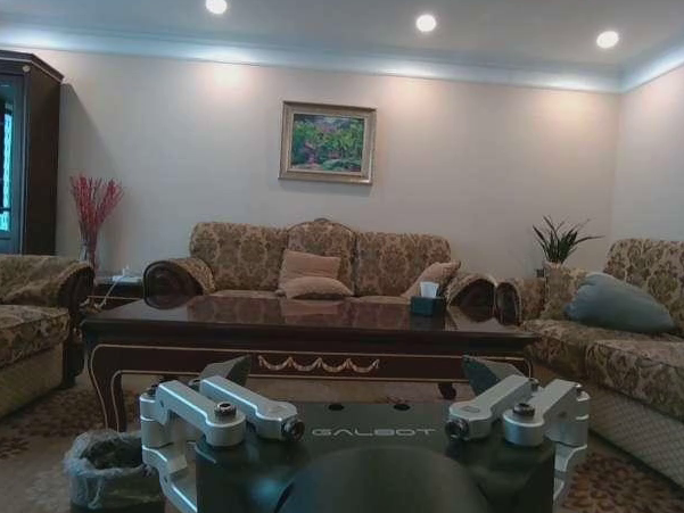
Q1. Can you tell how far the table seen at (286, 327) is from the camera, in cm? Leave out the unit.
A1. 162.9

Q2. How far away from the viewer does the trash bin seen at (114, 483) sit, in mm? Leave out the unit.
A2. 984

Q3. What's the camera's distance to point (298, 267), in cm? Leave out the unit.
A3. 336.9

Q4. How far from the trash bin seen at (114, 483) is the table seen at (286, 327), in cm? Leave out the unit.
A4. 76.0

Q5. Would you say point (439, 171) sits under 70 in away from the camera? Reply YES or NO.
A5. NO

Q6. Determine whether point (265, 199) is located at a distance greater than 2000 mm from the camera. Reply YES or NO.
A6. YES

